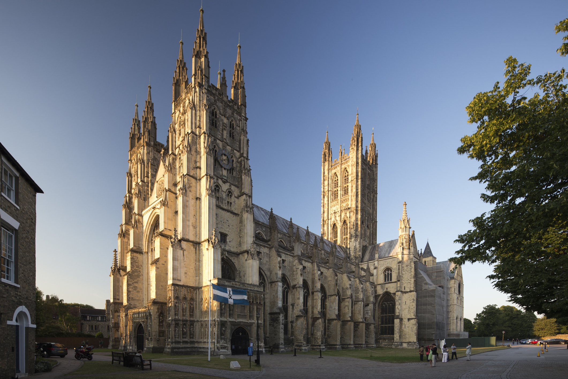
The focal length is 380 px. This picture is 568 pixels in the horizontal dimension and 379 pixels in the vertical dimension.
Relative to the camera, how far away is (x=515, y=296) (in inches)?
827

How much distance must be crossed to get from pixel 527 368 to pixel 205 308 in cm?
2460

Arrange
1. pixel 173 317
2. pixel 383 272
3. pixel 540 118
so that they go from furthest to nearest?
pixel 383 272 → pixel 173 317 → pixel 540 118

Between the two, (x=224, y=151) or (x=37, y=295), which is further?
(x=37, y=295)

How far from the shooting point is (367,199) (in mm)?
73812

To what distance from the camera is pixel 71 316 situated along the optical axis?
65.2m

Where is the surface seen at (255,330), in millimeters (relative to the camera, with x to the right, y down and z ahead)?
(-2758, 13855, 36969)

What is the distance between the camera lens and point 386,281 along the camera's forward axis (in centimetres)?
6159

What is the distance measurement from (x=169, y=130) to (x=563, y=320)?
39738 millimetres

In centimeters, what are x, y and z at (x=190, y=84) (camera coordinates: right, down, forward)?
(-1055, -1189, 4266)

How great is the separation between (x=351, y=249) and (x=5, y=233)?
60.1 metres

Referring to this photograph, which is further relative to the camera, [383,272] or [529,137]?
[383,272]

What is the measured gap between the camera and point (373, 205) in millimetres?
76000

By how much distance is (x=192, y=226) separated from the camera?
122 feet

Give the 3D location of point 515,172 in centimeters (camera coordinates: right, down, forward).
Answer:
(864, -64, 1409)

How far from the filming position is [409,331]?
180 ft

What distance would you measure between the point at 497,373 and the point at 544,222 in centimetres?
956

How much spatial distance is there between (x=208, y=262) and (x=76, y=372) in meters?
17.6

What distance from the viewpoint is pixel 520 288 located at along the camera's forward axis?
1733 centimetres

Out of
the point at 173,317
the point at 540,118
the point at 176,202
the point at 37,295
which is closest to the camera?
the point at 540,118

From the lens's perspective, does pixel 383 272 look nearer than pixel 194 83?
No

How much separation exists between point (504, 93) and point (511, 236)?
5934 millimetres

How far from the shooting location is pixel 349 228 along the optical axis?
70.8 m
